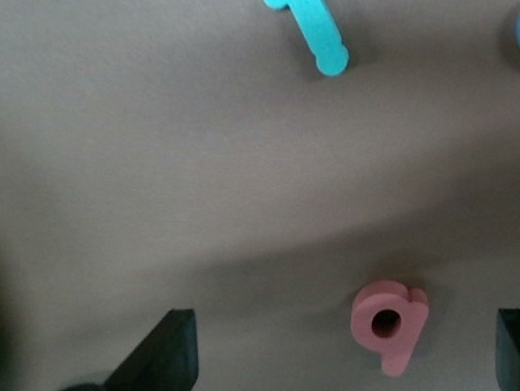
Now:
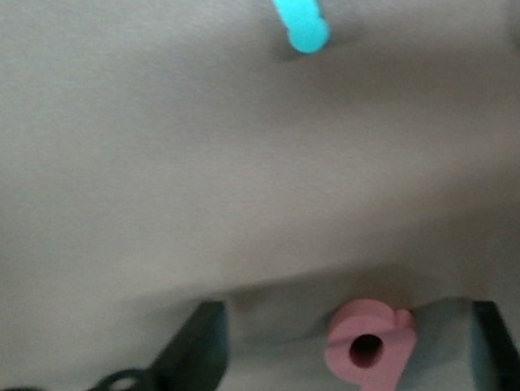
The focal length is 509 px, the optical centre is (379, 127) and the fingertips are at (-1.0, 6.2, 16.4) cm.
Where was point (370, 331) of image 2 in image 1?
[388, 307]
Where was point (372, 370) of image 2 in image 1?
[391, 340]
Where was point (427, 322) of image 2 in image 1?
[437, 296]
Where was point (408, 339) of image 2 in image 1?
[421, 312]
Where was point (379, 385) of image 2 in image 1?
[398, 352]
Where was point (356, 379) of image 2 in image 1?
[378, 348]
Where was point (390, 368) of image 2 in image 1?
[407, 337]
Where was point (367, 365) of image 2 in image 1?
[386, 335]
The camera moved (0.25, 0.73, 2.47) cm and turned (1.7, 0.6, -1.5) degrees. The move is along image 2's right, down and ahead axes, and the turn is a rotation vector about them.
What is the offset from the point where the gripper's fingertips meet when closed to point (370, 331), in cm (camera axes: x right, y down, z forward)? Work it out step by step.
Match in image 1: (388, 307)
Lens distortion: small
With the camera's turn undone = (388, 307) rotated by (-1.7, -0.6, 1.5) degrees = (378, 324)
Disparity in x = 378 − 370 = 8 px, too small to triangulate
Depth by eye ≈ 14.8 cm
Right of the camera = (x − centre x) × depth ÷ focal length = (370 − 379) × 14.8 ÷ 509 = -0.3 cm
Down from the camera = (y − centre y) × depth ÷ focal length = (331 − 127) × 14.8 ÷ 509 = 5.9 cm
From the fingertips = (right, down, depth) − fingertips = (-0.3, 5.9, 14.8) − (-1.0, 6.2, 16.4) = (0.7, -0.3, -1.6) cm
Would closing now pinch that exact spot? yes
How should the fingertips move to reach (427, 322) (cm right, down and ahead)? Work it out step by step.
Match in image 1: (437, 296)
Lens distortion: small
With the camera's turn undone = (437, 296) rotated by (-1.7, -0.6, 1.5) degrees = (428, 314)
Disparity in y = 314 − 322 = -8 px, too small to triangulate
Depth by eye ≈ 15.6 cm
Right of the camera = (x − centre x) × depth ÷ focal length = (427 − 379) × 15.6 ÷ 509 = 1.5 cm
Down from the camera = (y − centre y) × depth ÷ focal length = (322 − 127) × 15.6 ÷ 509 = 6.0 cm
From the fingertips = (right, down, depth) − fingertips = (1.5, 6.0, 15.6) − (-1.0, 6.2, 16.4) = (2.5, -0.2, -0.8) cm
Would closing now pinch that exact spot? maybe
